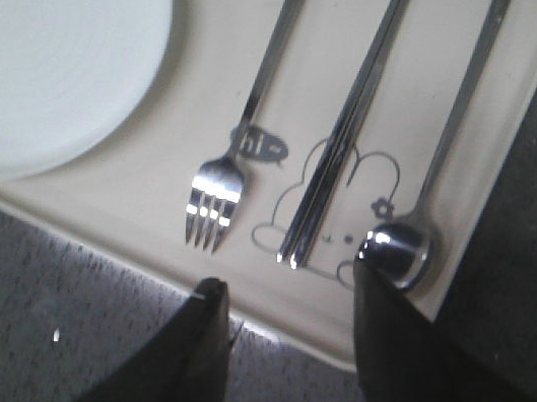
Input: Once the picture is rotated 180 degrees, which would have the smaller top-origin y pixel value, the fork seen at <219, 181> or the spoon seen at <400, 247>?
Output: the spoon
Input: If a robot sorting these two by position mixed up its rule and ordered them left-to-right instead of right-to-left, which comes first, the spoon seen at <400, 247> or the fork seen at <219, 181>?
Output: the fork
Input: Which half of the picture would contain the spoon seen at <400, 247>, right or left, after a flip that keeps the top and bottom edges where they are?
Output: left
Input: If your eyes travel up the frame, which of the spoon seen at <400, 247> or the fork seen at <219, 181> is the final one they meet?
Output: the fork
